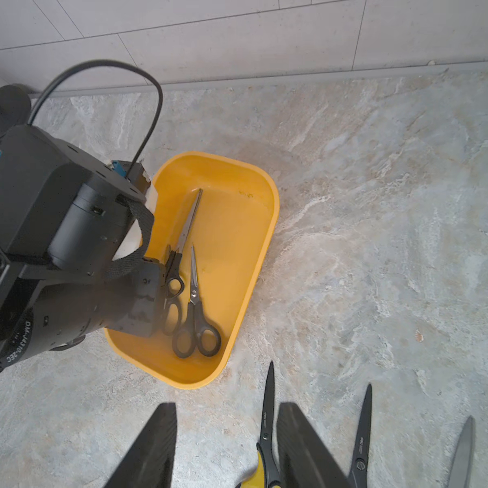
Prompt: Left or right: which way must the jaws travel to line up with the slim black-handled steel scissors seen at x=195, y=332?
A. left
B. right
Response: A. left

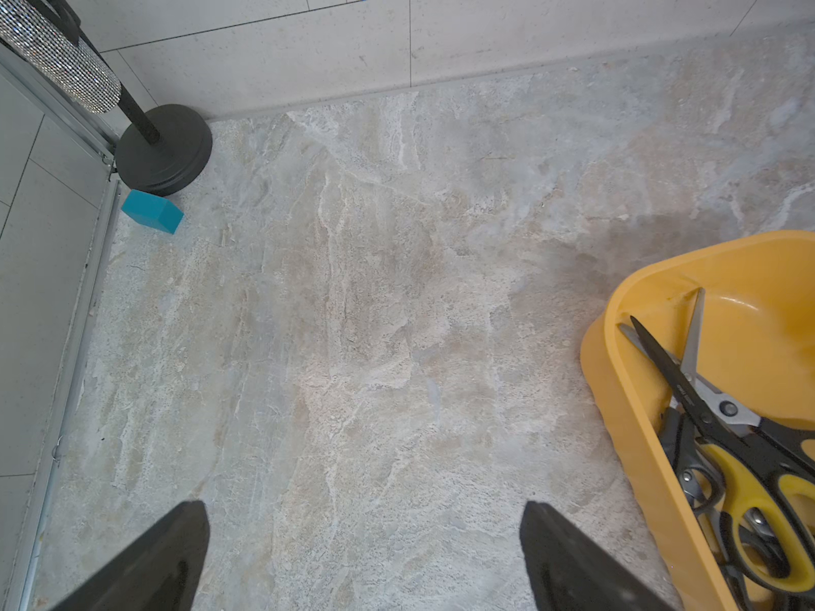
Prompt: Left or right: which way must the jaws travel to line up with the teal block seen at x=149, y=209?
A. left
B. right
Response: A. left

